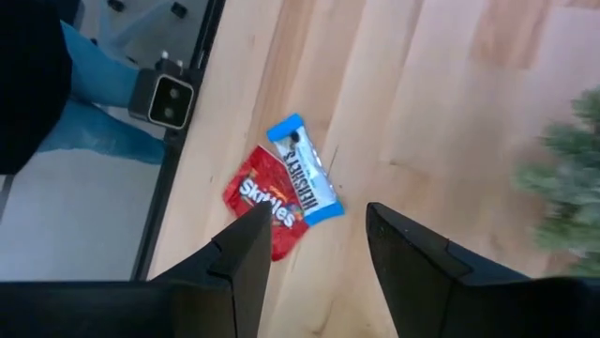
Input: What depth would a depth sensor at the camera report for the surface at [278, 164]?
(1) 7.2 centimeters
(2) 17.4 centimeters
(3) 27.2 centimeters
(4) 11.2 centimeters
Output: 3
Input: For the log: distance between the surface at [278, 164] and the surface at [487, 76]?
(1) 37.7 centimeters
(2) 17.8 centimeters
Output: 2
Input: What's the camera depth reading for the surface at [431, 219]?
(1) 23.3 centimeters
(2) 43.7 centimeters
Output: 1
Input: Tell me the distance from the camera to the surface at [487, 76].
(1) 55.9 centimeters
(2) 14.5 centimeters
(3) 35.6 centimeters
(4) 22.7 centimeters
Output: 4
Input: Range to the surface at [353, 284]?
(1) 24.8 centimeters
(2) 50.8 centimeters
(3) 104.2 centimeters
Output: 1
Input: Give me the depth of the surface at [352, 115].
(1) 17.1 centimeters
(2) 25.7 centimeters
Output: 2
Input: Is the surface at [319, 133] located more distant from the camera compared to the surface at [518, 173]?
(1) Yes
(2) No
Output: 1
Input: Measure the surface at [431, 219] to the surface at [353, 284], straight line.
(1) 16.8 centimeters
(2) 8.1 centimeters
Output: 2
